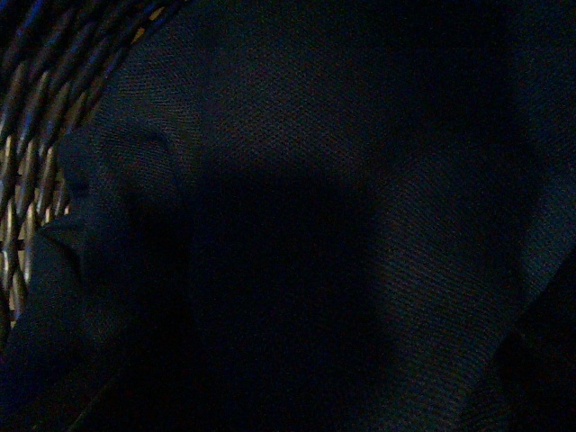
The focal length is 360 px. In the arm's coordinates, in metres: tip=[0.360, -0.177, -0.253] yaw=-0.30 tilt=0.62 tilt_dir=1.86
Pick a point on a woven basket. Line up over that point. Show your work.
Woven basket: pixel (63, 47)
Going straight down, the gripper lands at: (316, 300)
Offset right in the image ~ -0.109 m
Offset up in the image ~ 0.089 m
Image right, in the arm's axes = (cos(yaw), sin(yaw)) = (cos(-0.30), sin(-0.30)) = (0.955, -0.296)
Image up, in the arm's axes = (-sin(yaw), cos(yaw)) = (0.296, 0.955)
Move = offset right * image right + offset up * image up = -0.109 * (0.955, -0.296) + 0.089 * (0.296, 0.955) = (-0.078, 0.117) m
New position = tip + move = (0.360, -0.177) + (-0.078, 0.117) = (0.282, -0.060) m
Distance to move = sqrt((-0.078)**2 + 0.117**2) = 0.141 m
Lined up to begin with (within 0.02 m)? 0.141 >= 0.02, so no
